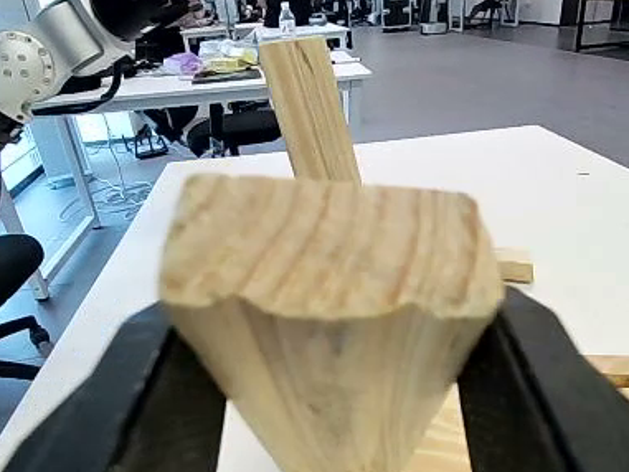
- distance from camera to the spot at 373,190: 7.7 cm.
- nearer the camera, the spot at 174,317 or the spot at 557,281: The spot at 174,317.
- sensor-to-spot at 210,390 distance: 8.4 cm.
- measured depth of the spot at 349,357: 7.2 cm.
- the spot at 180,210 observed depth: 7.6 cm.
